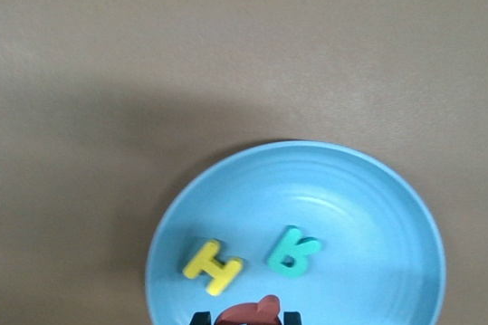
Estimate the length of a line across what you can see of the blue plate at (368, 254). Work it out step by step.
Physical size ≈ 18.8 cm
Edges: (155, 233), (444, 269)
Apparent size = √((444 - 155)² + (269 - 233)²) = 291 px
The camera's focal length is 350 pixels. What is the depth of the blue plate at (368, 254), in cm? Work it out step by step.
Distance from the camera = focal length · physical size / apparent size = 350 · 18.8 / 291 = 22.6 cm
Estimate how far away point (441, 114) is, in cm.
23.2
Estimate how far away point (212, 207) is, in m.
0.233
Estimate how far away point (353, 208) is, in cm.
24.0
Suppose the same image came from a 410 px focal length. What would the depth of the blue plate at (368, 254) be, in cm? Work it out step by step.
Distance from the camera = focal length · physical size / apparent size = 410 · 18.8 / 291 = 26.5 cm
